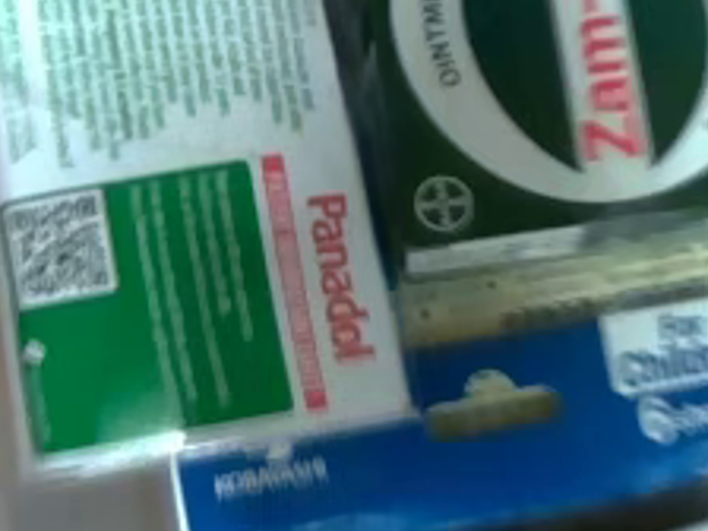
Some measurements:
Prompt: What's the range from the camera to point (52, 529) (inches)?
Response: 7.6 in

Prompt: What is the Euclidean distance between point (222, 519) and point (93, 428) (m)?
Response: 0.029 m

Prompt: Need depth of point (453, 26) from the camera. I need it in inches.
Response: 5.5 in

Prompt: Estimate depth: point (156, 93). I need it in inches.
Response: 5.5 in

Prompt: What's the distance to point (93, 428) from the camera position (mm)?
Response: 135 mm

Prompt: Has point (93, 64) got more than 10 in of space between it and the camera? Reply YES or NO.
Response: NO

